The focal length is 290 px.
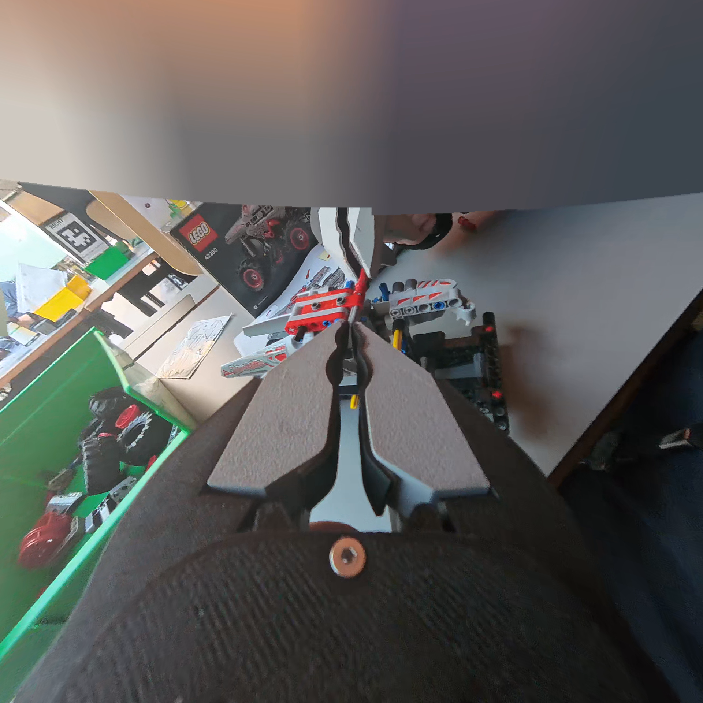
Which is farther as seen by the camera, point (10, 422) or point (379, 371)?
point (10, 422)

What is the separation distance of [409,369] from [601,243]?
0.212 meters

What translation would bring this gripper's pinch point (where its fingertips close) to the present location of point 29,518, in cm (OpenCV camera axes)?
(-36.4, 20.4, 18.1)

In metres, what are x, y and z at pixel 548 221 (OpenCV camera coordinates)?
(0.168, -0.111, 0.251)

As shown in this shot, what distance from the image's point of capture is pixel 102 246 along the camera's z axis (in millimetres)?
2037

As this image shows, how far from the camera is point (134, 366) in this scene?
0.344m

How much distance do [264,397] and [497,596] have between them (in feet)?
0.227

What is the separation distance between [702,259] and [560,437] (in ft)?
0.457

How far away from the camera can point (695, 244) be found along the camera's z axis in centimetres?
17.9

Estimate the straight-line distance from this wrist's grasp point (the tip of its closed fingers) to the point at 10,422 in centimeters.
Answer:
47.4

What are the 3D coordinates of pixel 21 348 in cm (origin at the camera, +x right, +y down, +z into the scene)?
(-185.2, -1.7, 165.3)

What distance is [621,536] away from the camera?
0.126 m

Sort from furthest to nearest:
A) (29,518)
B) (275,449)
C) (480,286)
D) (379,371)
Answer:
(29,518), (480,286), (379,371), (275,449)

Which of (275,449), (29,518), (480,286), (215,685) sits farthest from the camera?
(29,518)

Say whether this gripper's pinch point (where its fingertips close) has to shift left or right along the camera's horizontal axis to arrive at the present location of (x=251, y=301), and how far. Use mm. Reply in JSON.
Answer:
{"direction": "left", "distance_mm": 134}

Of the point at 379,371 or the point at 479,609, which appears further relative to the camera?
the point at 379,371

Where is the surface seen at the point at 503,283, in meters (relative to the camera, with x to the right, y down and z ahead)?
(0.121, -0.054, 0.234)

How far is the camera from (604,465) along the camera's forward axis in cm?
14.4

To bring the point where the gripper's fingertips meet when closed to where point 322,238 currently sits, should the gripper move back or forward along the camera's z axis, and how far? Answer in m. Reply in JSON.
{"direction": "forward", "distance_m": 0.072}

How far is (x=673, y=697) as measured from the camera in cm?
4.0

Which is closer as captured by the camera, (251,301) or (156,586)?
(156,586)

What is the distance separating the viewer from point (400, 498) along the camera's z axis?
0.069 m

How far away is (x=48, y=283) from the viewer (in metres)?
1.567

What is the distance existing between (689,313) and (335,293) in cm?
19.5

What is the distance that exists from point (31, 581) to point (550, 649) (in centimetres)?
43.1

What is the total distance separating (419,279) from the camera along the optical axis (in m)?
0.288

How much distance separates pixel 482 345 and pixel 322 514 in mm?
145
